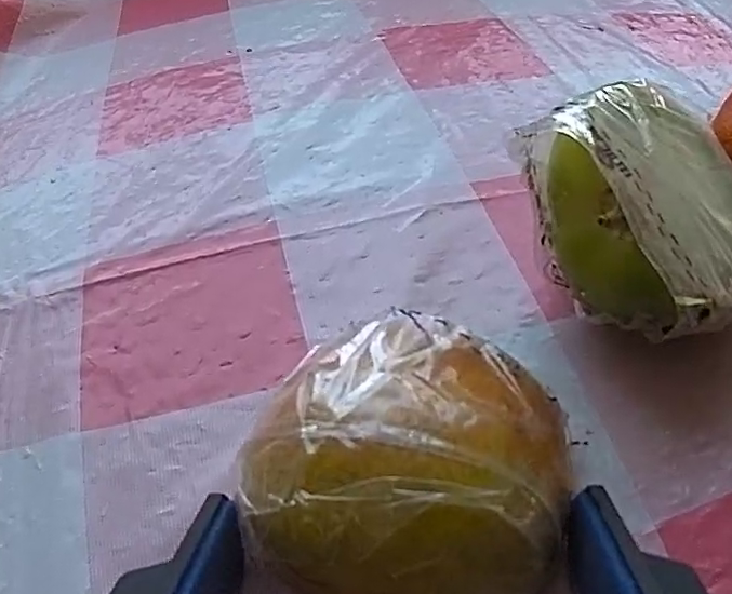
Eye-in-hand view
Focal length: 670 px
- Okay, the surface at (12, 134) versus the surface at (168, 586): which one's closer to the camera? Tell me briefly.
- The surface at (168, 586), it seems.
- Which object, the surface at (313, 565) or the surface at (719, 278), has more distance to the camera? Tell me briefly.
- It's the surface at (719, 278).
- Which is nearest the camera out of the surface at (479, 534) and the surface at (628, 250)? Tell me briefly.
- That would be the surface at (479, 534).
- Depth to the surface at (517, 545), please. Tell me briefly.
- I'd say 4 inches.
- What's the 3D distance the surface at (628, 250) to the surface at (719, 278)? Tell me briefly.
- Roughly 1 inch in a straight line.
- How far does the surface at (313, 565) sit from the surface at (12, 134)? Tell me briefly.
- The distance is about 9 inches.
- Measure how far the surface at (168, 586) and the surface at (517, 545) are from each other. Tell me briefly.
- About 2 inches, straight-line.
